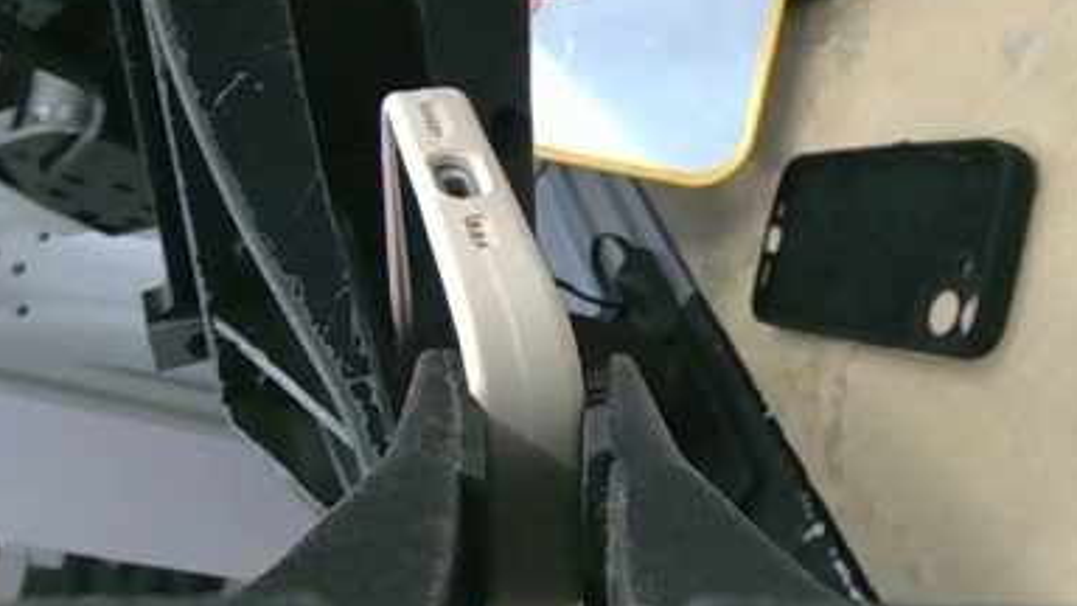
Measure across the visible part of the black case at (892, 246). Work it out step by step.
Physical span ≈ 7.7 cm
Edges: (874, 344), (912, 143)
Apparent span = √((912 - 874)² + (344 - 143)²) = 205 px
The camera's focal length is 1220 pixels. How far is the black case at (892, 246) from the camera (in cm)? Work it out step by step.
Distance from the camera = focal length · physical span / apparent span = 1220 · 7.7 / 205 = 45.8 cm
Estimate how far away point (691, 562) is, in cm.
8.4
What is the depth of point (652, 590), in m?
0.078
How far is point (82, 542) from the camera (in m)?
1.085
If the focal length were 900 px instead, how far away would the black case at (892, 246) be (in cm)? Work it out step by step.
Distance from the camera = focal length · physical span / apparent span = 900 · 7.7 / 205 = 33.8 cm
